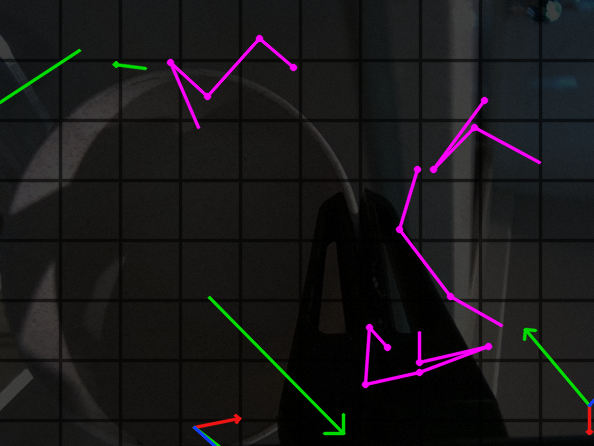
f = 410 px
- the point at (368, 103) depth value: 287 mm
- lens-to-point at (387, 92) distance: 273 mm
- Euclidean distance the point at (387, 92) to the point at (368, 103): 18 mm
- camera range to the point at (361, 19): 253 mm
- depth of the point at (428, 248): 344 mm
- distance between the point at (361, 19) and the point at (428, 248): 189 mm
